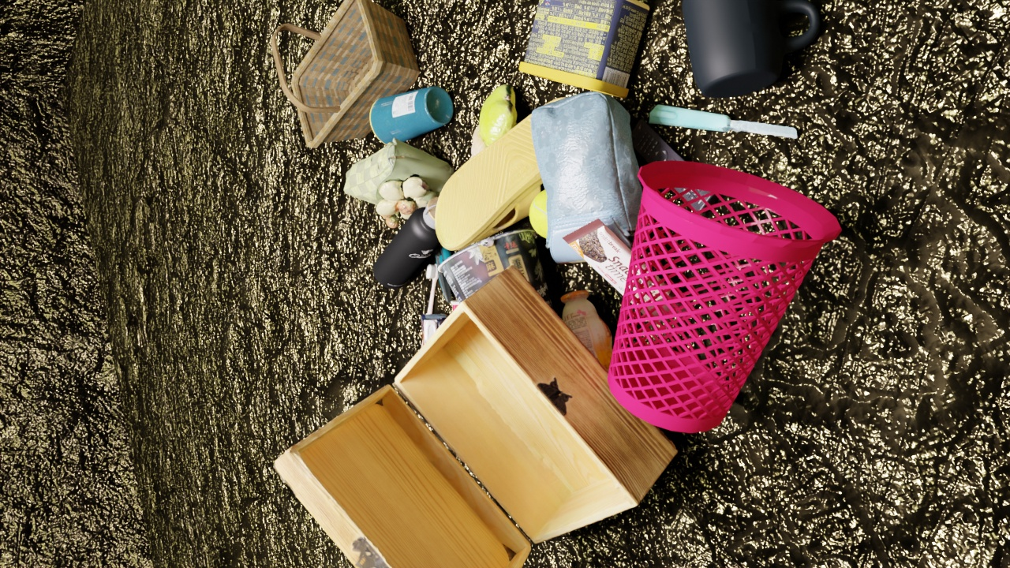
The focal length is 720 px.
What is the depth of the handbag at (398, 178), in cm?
112.0
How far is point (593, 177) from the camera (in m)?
0.770
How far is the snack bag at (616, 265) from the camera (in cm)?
79.5
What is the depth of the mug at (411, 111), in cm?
111.6
